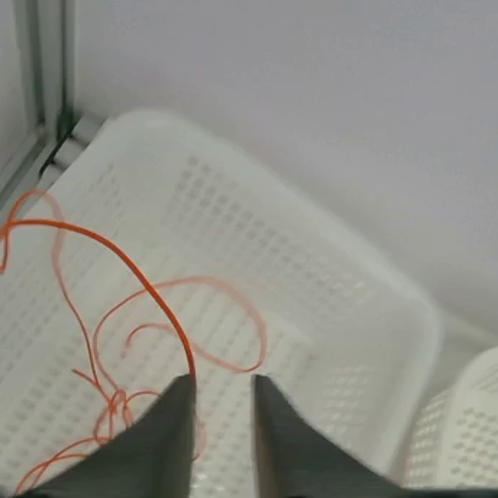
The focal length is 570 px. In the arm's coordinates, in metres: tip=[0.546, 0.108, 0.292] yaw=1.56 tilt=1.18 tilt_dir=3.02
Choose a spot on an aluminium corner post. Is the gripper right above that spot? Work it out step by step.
Aluminium corner post: at (48, 39)
Spot straight below the gripper: (129, 448)
Offset right in the image: about -0.076 m
Offset up in the image: about 0.284 m
Image right, in the arm's axes = (cos(yaw), sin(yaw)) = (cos(1.56), sin(1.56)) = (0.011, 1.000)
Image up, in the arm's axes = (-sin(yaw), cos(yaw)) = (-1.000, 0.011)
Move = offset right * image right + offset up * image up = -0.076 * (0.011, 1.000) + 0.284 * (-1.000, 0.011) = (-0.285, -0.073) m
Goal = tip + move = (0.546, 0.108) + (-0.285, -0.073) = (0.261, 0.035) m
Distance to move = sqrt((-0.285)^2 + (-0.073)^2) = 0.294 m
Lined up (within 0.02 m)? 0.294 >= 0.02, so no
